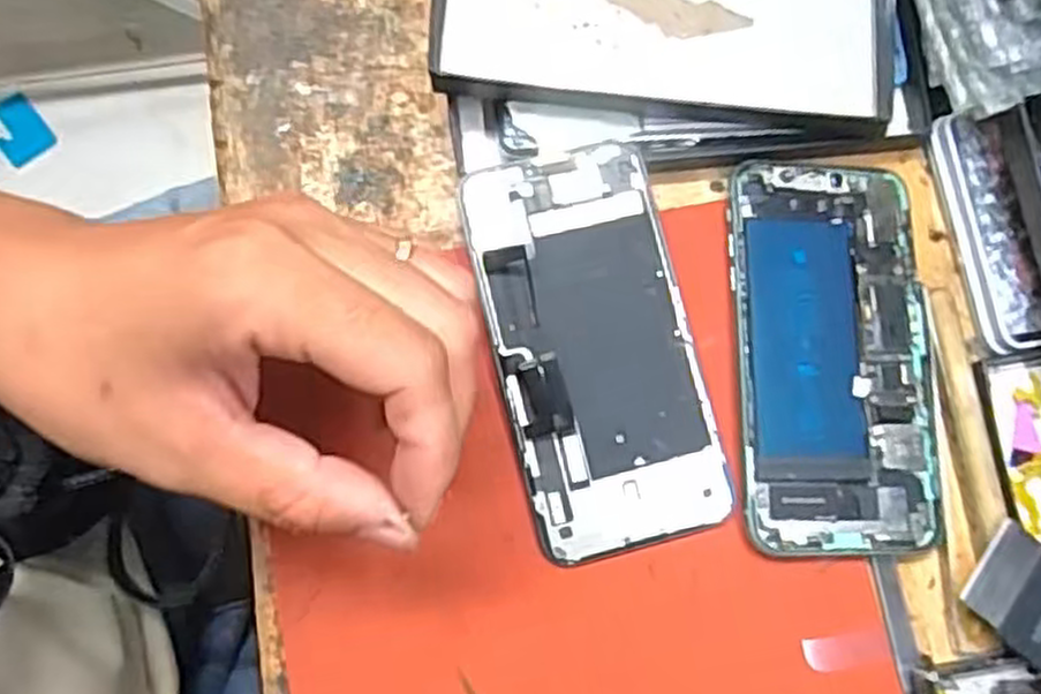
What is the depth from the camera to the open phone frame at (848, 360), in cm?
33.1
